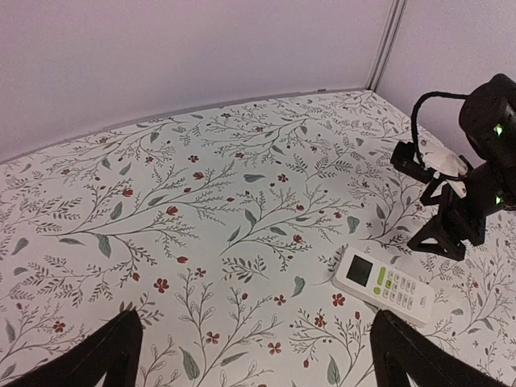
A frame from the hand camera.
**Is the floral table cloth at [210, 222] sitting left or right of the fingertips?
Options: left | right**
left

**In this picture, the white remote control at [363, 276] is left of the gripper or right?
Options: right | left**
right

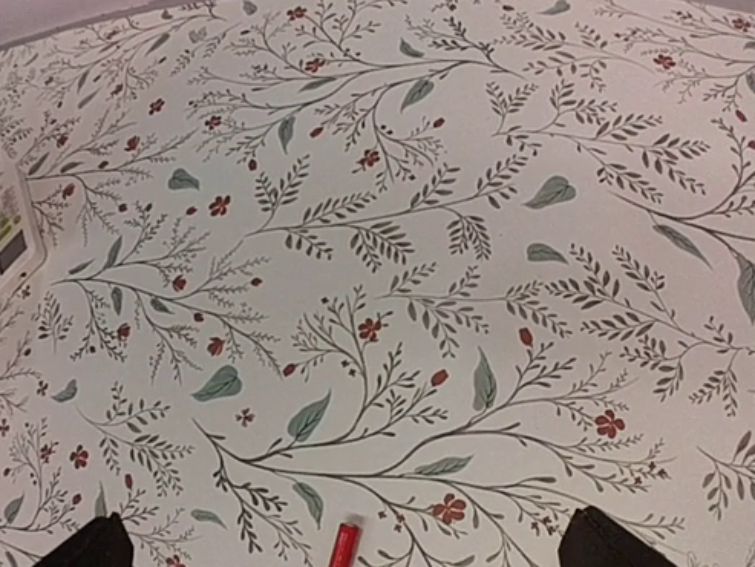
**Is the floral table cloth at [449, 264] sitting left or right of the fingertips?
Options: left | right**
right

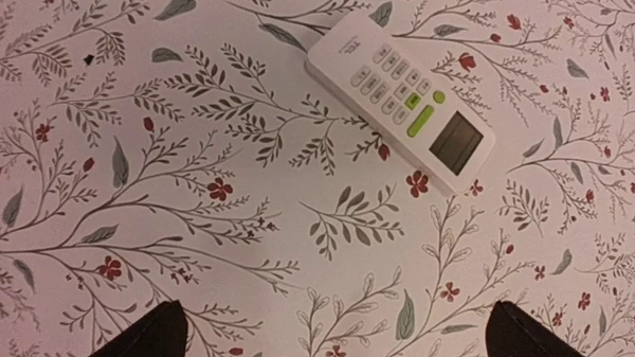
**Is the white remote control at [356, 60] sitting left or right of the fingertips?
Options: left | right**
right

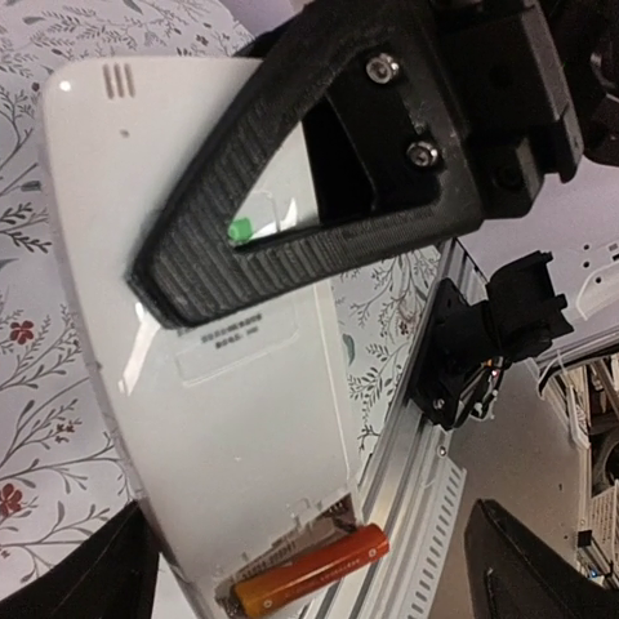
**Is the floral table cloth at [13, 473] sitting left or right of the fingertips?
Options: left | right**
left

